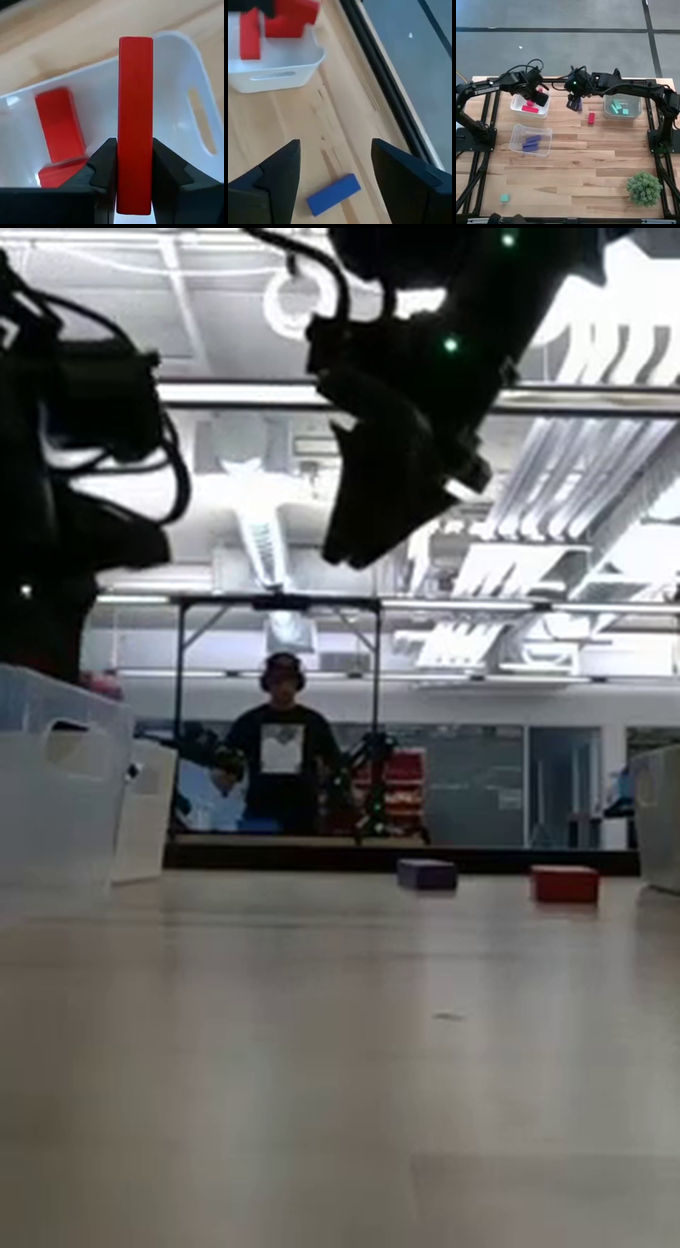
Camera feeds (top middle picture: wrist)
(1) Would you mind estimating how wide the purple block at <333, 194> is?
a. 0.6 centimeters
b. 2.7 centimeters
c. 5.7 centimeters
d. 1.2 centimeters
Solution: b
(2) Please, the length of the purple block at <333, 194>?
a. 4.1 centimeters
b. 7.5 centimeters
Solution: b
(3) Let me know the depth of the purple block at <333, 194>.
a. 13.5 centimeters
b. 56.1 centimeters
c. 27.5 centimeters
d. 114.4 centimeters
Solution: c
